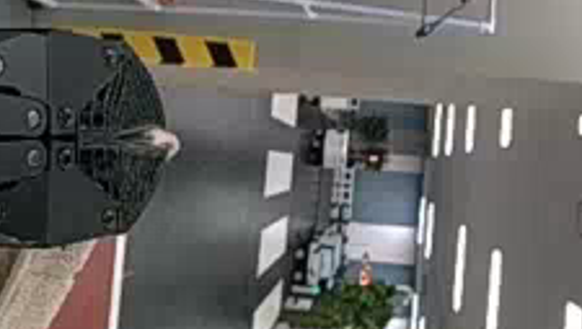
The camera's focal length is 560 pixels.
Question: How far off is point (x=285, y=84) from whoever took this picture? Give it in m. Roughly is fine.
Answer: 2.38 meters

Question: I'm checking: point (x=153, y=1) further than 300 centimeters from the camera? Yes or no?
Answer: No

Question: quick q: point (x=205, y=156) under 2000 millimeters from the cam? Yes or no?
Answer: No

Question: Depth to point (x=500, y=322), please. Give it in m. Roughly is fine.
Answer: 5.72 meters

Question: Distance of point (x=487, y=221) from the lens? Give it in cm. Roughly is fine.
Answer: 676 centimeters

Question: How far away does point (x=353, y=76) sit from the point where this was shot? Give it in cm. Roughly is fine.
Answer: 201 centimeters

